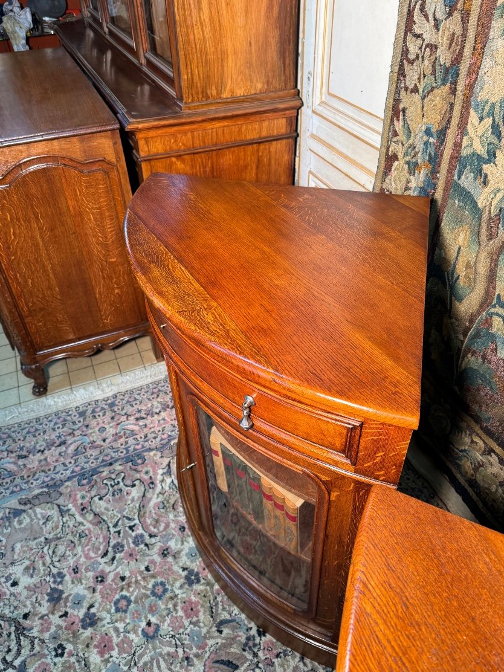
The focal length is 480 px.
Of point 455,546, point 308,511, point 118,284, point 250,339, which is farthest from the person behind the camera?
point 118,284

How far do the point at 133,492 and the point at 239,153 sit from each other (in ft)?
2.94

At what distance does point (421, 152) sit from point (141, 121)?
0.61 m

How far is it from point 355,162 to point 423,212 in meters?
0.27

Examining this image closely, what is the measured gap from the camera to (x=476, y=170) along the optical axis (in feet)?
2.26

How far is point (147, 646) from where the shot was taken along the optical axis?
0.96 metres

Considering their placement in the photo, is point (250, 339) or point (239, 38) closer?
point (250, 339)

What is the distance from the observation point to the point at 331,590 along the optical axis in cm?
75

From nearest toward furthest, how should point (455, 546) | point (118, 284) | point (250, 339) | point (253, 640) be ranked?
1. point (455, 546)
2. point (250, 339)
3. point (253, 640)
4. point (118, 284)

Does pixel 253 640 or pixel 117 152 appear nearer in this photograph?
pixel 253 640

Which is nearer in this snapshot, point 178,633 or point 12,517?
point 178,633

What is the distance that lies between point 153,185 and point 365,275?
43 centimetres

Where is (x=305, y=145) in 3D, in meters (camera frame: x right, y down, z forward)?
(0.13, -0.46, 1.18)

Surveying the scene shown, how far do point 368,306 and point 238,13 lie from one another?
2.56ft

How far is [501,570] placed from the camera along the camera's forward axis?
1.38 feet

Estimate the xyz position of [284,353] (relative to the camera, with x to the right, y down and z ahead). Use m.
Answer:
(0.04, 0.02, 0.53)

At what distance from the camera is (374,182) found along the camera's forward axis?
92cm

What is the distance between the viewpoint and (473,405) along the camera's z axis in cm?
82

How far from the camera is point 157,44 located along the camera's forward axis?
1.19 m

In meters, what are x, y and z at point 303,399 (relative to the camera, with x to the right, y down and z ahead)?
(0.05, 0.07, 0.51)

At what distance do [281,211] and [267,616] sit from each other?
2.41 ft

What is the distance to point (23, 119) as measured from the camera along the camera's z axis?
1189 mm

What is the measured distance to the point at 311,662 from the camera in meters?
0.94
